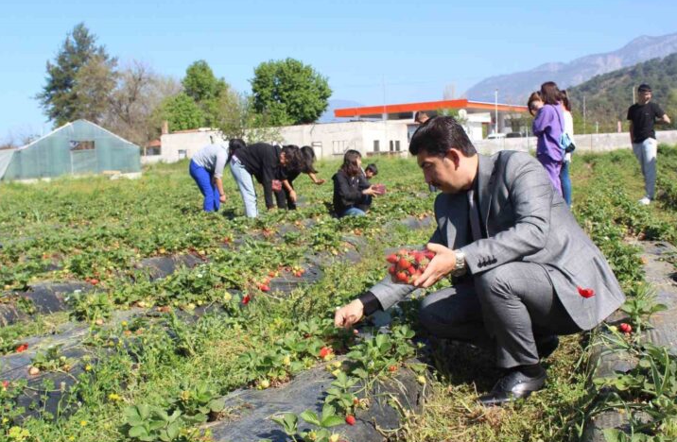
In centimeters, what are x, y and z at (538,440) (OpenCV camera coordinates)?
(81, 89, 267)

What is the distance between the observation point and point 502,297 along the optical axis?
9.36ft

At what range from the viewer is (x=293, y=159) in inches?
343

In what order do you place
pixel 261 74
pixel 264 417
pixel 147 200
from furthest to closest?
pixel 261 74, pixel 147 200, pixel 264 417

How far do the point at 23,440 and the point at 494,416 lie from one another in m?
1.98

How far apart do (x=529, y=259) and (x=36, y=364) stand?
2575 millimetres

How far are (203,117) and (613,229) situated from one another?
212 ft

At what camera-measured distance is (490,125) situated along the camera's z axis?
69.1 m

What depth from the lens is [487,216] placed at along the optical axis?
3.13 metres

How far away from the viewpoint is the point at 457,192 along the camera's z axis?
10.6 ft

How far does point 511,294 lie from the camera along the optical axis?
2.85 m

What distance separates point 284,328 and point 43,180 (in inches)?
962

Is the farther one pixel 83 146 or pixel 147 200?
pixel 83 146

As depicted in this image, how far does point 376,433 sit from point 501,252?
933mm

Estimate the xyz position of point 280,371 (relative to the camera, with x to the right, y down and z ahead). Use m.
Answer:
(-0.27, 0.70, 3.04)

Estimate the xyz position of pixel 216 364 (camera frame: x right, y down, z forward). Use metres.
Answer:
(-0.67, 0.79, 3.64)

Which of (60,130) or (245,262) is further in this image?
(60,130)

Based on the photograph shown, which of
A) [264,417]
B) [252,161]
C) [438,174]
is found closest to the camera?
[264,417]

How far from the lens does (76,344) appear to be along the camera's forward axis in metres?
3.86

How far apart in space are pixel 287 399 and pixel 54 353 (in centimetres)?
148

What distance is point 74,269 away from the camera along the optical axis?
5724 millimetres

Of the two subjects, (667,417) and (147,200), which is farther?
(147,200)

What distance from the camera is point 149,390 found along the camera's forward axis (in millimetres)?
3402
